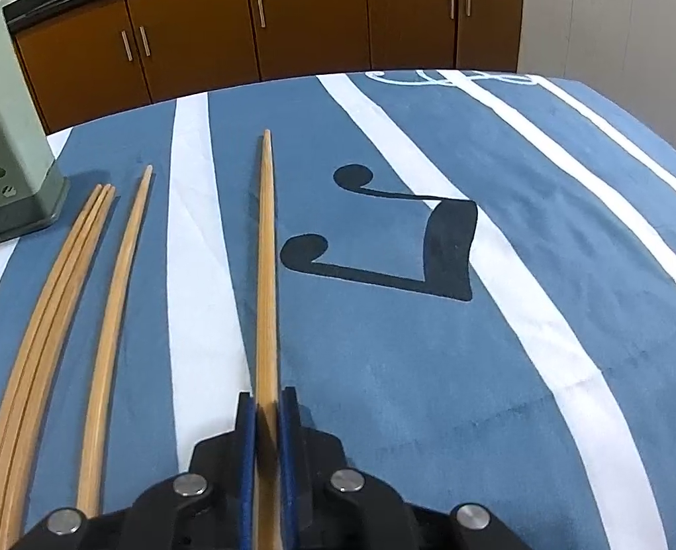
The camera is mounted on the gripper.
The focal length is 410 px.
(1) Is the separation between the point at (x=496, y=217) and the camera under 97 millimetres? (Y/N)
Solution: N.
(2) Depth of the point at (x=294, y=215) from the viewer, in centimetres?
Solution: ~20.0 centimetres.
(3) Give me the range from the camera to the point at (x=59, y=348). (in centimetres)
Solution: ~13.7 centimetres.
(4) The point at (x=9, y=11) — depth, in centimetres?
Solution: ~101.5 centimetres.
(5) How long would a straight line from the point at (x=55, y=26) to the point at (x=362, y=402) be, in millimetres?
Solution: ~1377 millimetres.
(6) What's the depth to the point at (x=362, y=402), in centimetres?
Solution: ~13.0 centimetres.
